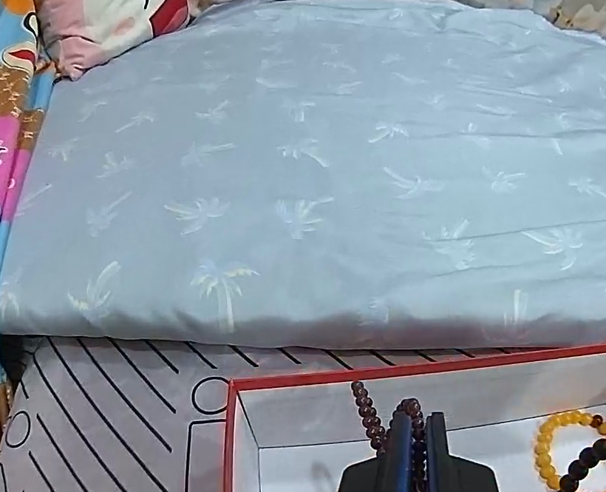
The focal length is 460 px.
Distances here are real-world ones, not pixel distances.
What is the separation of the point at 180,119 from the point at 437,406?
381 mm

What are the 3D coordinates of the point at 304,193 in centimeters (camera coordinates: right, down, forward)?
(0.0, -4.0, 34.5)

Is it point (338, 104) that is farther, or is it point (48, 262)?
point (338, 104)

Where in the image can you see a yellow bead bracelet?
(577, 456)

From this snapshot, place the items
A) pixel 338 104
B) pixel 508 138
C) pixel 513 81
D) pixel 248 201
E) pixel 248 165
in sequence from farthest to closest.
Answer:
pixel 513 81 > pixel 338 104 > pixel 508 138 > pixel 248 165 > pixel 248 201

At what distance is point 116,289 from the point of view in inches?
10.87

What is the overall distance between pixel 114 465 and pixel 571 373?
26.0 centimetres

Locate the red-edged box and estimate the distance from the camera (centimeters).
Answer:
[420,374], 19.3 centimeters

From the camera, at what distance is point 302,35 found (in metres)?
0.700

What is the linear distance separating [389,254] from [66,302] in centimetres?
21.7

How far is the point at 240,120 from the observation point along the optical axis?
1.457 feet

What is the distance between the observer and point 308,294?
267 mm

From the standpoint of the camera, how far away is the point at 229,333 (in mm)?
262

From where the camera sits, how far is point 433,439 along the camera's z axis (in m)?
0.097

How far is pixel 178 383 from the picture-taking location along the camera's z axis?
0.867 ft

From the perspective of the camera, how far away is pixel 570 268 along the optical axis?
27.5 centimetres

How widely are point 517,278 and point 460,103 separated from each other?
0.967 ft

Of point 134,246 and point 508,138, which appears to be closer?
point 134,246

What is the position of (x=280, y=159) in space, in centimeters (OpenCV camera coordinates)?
(-2.1, -7.3, 38.3)
